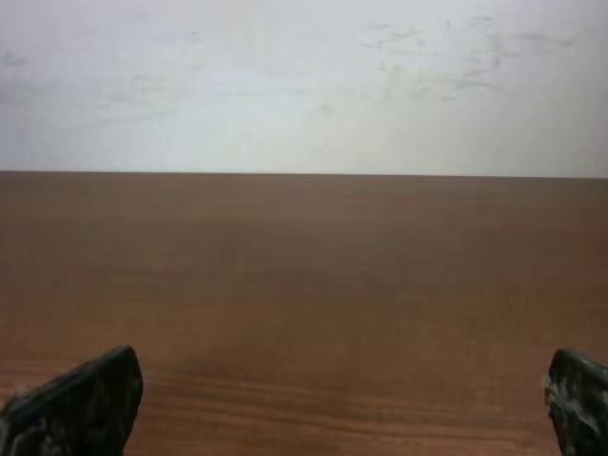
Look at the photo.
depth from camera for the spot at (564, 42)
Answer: 48.3 cm.
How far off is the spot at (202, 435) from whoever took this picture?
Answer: 27.2 cm.
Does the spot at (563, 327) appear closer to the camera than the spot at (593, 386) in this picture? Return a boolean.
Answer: False
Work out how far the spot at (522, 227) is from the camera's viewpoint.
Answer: 46.0 cm.
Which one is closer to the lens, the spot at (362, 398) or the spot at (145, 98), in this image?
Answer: The spot at (362, 398).
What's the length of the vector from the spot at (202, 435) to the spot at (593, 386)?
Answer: 25.5 cm.
